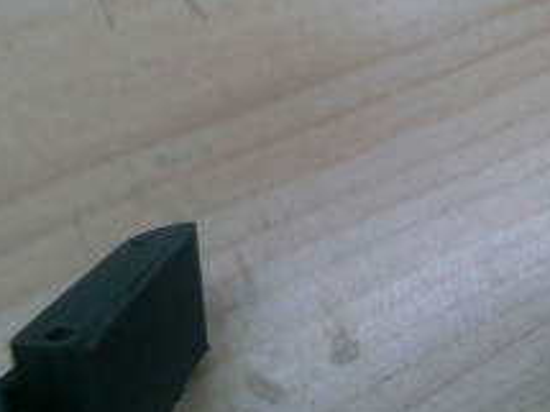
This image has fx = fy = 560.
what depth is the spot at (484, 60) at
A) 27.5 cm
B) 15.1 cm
B) 15.1 cm
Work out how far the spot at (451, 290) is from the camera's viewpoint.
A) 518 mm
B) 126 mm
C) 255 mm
B) 126 mm
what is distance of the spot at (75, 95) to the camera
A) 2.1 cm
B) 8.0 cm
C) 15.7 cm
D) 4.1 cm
C) 15.7 cm
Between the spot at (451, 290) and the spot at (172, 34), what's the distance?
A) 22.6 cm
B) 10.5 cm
B) 10.5 cm
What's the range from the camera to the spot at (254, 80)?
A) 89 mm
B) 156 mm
B) 156 mm
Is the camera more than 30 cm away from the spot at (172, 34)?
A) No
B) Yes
A) No
